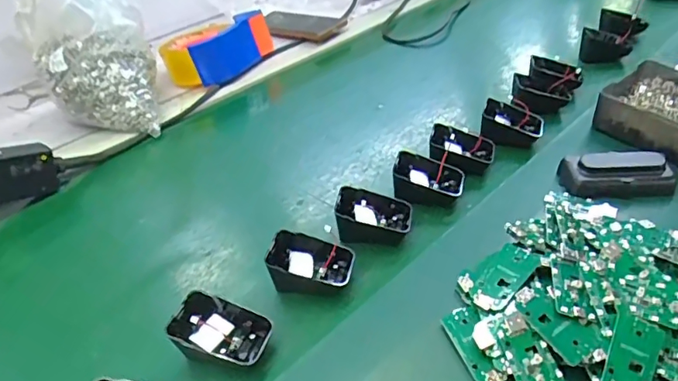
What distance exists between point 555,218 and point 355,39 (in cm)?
52.6

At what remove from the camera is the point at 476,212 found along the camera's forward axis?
495 mm

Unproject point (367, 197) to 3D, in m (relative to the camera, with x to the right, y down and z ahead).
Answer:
(0.029, 0.007, 0.482)

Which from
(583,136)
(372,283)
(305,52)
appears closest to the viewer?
(372,283)

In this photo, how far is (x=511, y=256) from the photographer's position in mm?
405

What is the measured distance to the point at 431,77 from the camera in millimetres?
857

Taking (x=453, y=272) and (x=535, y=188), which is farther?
(x=535, y=188)

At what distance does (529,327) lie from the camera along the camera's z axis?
353 mm

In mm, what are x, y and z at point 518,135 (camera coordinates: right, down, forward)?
(204, -62, 564)

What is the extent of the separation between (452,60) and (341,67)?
0.614 feet

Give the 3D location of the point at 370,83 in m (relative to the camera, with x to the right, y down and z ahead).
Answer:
(0.055, -0.174, 0.841)

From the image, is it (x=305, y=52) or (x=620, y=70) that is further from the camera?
(x=305, y=52)

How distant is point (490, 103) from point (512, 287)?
266mm

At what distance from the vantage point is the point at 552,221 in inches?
17.19

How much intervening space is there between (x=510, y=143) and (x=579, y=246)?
18.2cm

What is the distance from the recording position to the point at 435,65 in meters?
0.86

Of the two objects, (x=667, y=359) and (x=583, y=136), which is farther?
(x=583, y=136)

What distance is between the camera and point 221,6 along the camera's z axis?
948mm

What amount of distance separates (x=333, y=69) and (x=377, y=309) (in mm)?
512

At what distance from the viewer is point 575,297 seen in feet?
1.20

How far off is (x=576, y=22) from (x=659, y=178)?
64.2 centimetres

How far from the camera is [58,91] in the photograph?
25.54 inches

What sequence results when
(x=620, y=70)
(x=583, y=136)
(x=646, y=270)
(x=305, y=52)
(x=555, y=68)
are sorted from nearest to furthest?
(x=646, y=270), (x=583, y=136), (x=555, y=68), (x=620, y=70), (x=305, y=52)
